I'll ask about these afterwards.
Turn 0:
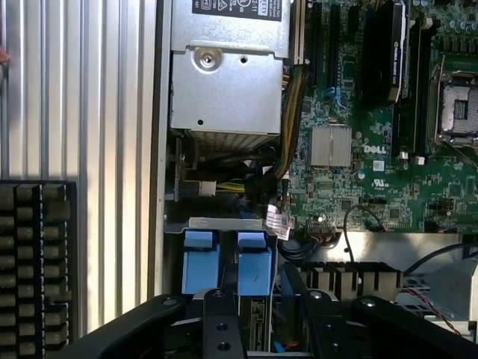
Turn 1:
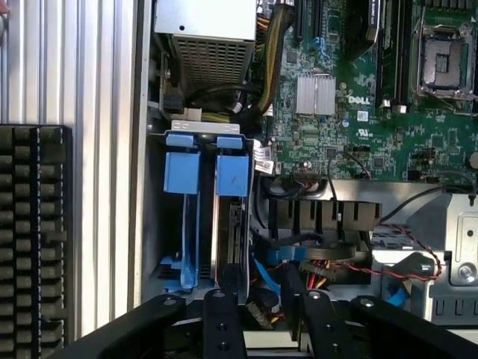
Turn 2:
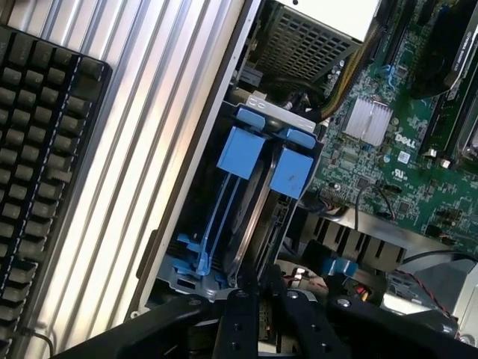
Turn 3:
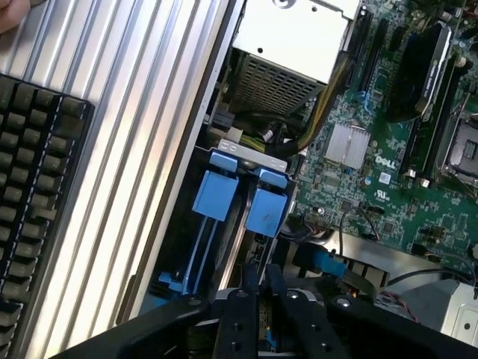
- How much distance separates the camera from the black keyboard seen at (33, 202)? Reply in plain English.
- It's 11.0 inches away.
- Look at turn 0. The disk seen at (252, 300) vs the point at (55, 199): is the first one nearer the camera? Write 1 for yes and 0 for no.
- 1
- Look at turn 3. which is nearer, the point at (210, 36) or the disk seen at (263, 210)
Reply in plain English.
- The disk seen at (263, 210) is the nearer one.
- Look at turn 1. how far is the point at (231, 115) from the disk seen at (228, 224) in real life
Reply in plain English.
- 4.3 inches or so.
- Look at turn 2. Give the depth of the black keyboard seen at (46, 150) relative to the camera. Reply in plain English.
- About 11.1 inches.
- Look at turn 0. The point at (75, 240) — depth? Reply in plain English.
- About 12.4 inches.
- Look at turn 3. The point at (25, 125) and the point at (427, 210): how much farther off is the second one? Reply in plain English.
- by 2.8 inches
